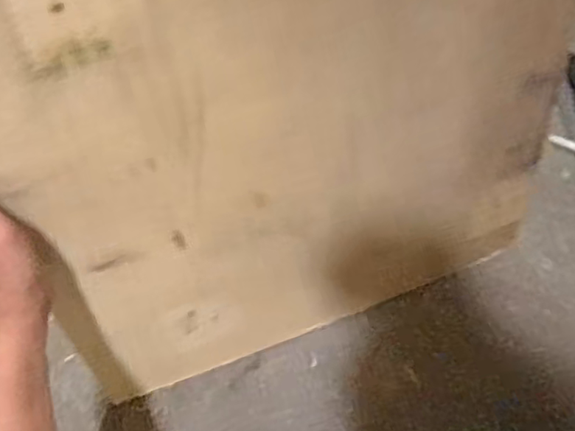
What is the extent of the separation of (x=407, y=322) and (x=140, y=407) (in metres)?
0.319

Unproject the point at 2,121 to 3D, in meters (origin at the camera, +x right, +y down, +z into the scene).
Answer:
(-0.188, -0.062, 0.354)

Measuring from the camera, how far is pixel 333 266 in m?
0.612

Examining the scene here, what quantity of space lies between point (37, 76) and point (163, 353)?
0.334 m

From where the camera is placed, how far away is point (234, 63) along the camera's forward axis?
0.397 meters

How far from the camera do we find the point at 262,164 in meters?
0.469

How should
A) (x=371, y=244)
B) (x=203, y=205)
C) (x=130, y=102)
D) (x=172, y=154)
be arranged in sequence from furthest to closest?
(x=371, y=244) → (x=203, y=205) → (x=172, y=154) → (x=130, y=102)

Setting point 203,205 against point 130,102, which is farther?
point 203,205

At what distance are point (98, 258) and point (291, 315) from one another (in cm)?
24.0

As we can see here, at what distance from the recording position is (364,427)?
0.637m

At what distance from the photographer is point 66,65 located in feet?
1.148

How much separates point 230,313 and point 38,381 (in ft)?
0.774

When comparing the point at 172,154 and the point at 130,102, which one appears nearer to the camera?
the point at 130,102

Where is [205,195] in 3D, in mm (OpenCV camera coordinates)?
(-71, -18, 467)

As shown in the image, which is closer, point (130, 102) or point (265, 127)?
point (130, 102)

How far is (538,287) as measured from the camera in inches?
27.47

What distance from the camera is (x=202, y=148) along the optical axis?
17.05 inches

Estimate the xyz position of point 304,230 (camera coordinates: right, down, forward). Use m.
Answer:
(0.013, 0.013, 0.542)

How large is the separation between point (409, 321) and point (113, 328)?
0.341 m

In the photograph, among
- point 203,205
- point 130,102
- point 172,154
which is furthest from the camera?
point 203,205

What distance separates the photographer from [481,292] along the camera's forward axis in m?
0.687

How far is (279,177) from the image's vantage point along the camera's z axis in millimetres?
484

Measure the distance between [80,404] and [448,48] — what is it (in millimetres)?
529
